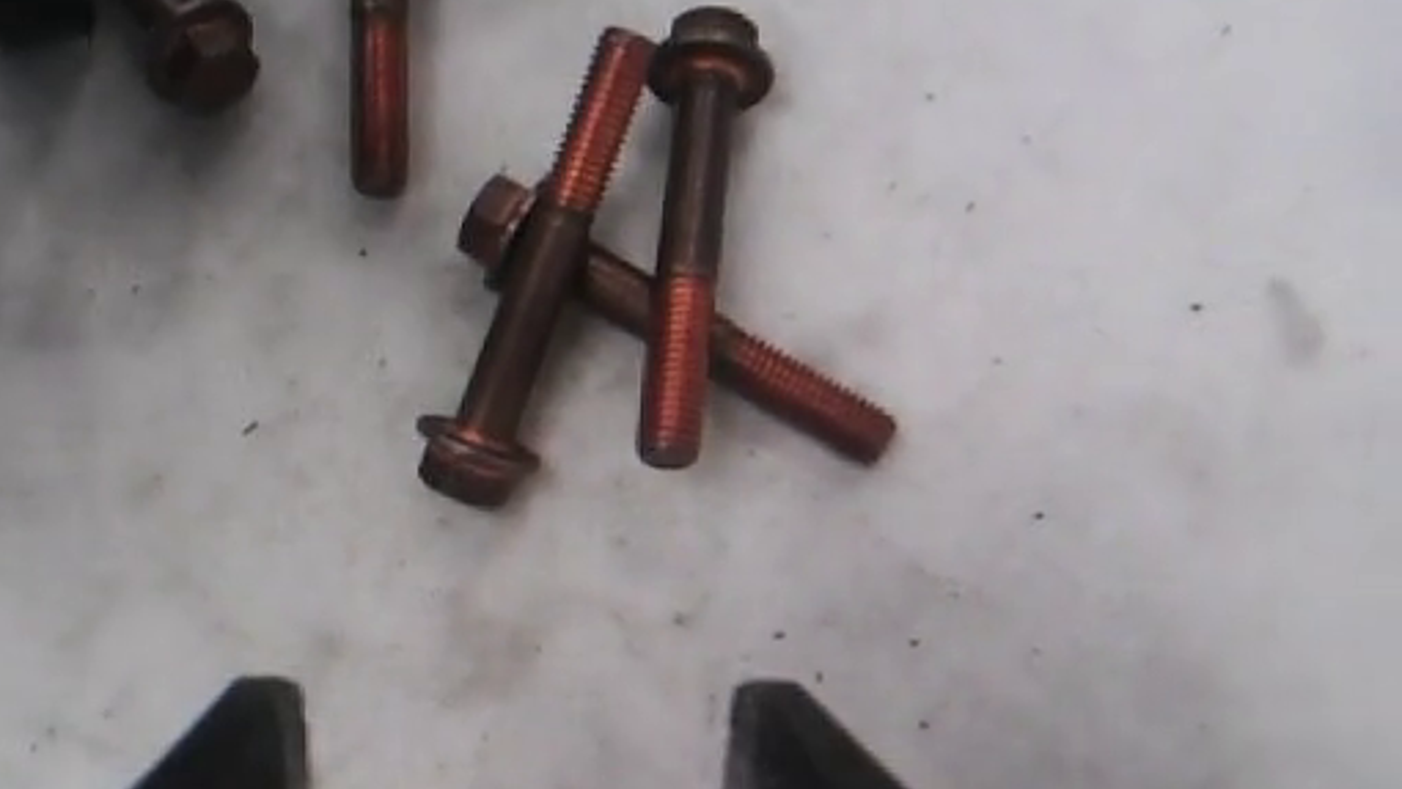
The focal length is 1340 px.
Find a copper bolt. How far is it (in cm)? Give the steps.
Pixel: (707, 72)
Opposite edges: (638, 450), (724, 10)
Span in the image = √((724 − 638)² + (450 − 10)²) = 448 px
Real span ≈ 7.2 cm
Distance from the camera = focal length × real span ÷ span in the image = 1340 × 7.2 ÷ 448 = 21.5 cm
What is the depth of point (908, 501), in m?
0.209
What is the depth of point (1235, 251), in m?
0.212
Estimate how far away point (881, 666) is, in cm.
20.5
